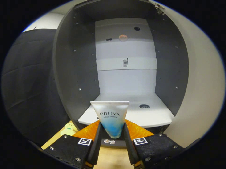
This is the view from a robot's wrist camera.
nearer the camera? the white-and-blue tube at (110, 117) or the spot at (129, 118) the white-and-blue tube at (110, 117)
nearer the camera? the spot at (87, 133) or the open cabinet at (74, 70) the spot at (87, 133)
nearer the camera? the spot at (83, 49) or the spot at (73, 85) the spot at (73, 85)
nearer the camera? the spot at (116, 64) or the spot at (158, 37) the spot at (158, 37)
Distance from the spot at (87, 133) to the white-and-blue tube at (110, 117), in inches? 1.8 in
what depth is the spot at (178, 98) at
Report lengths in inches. 7.0 in
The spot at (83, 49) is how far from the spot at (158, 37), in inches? 14.1 in
